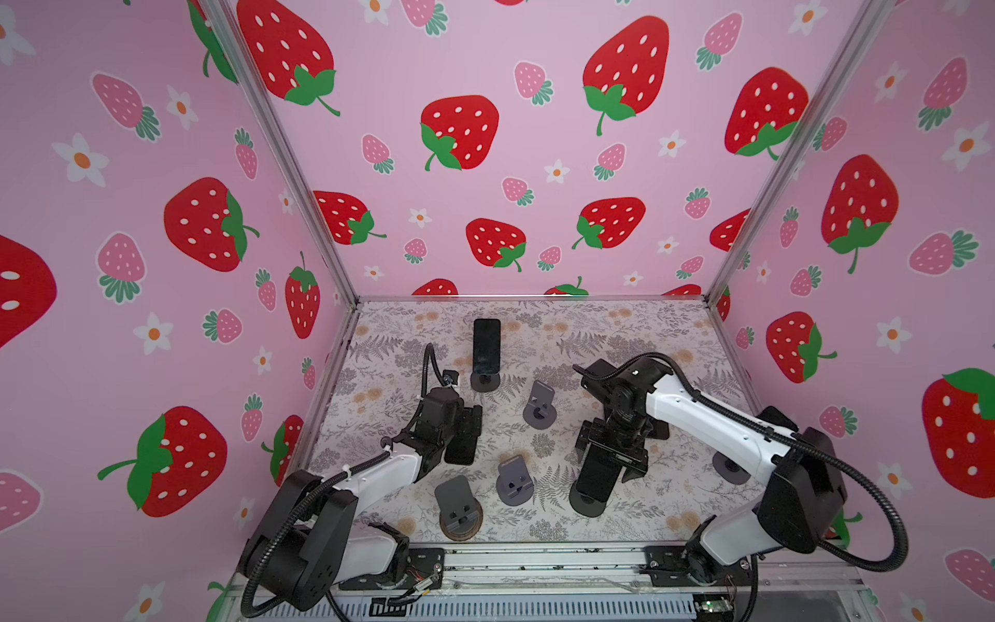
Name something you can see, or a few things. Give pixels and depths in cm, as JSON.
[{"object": "back phone on stand", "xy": [486, 333], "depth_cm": 99.1}, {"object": "back black round stand", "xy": [480, 381], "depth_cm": 103.3}, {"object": "middle grey round stand", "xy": [540, 412], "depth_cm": 91.4}, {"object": "grey front middle stand", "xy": [514, 485], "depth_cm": 80.7}, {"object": "aluminium base rail", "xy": [655, 578], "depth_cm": 73.8}, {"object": "wooden base grey stand", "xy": [462, 516], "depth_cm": 76.0}]
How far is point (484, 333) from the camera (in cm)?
99.0
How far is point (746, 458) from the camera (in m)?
0.467
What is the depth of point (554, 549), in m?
0.785
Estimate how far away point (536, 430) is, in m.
0.942
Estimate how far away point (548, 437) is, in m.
0.932
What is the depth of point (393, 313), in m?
1.195
